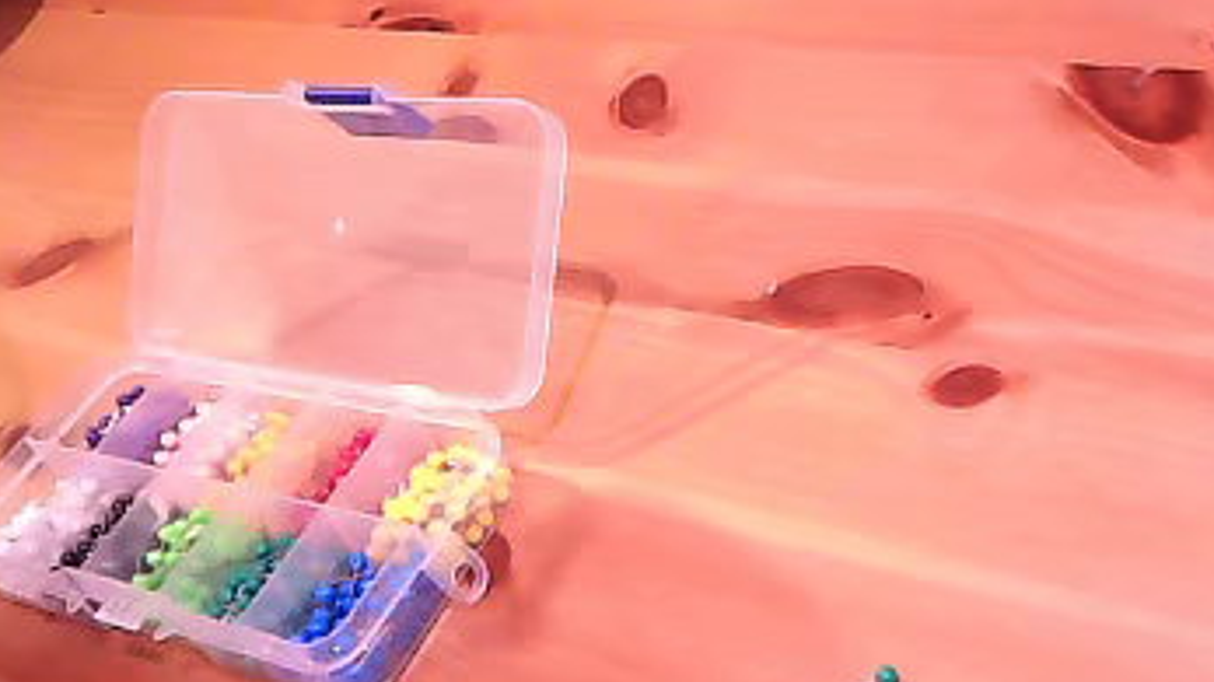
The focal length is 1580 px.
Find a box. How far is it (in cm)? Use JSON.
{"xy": [344, 246], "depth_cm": 42.0}
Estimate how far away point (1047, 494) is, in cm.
27.9
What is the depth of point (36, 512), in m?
0.37
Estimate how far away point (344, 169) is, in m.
0.39
